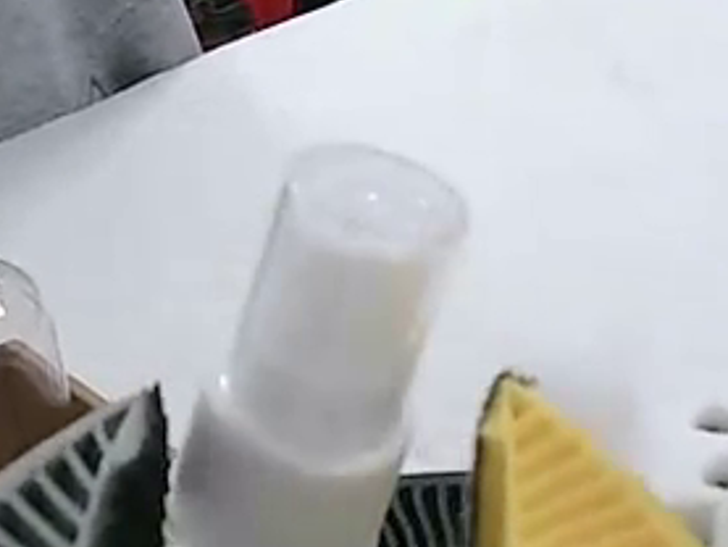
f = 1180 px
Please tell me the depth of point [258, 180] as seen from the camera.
53.5 cm

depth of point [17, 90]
56.8 cm

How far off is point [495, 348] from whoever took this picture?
44.2 cm

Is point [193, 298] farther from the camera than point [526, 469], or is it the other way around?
point [193, 298]

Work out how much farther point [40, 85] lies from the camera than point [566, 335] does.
13.0 cm

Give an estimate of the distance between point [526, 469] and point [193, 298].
36.7 cm

